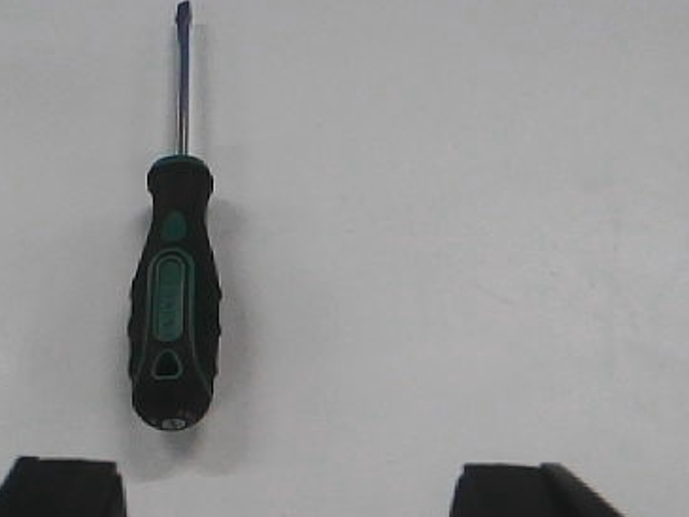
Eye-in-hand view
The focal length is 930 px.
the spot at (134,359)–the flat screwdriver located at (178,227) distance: 54 mm.
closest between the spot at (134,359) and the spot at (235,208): The spot at (134,359).
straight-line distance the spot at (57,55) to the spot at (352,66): 134 mm.
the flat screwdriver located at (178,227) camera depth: 332 mm.
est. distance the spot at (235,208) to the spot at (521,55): 144 mm.
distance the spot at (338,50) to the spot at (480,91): 66 mm.
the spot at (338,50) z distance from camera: 419 mm.
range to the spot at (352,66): 413 mm.
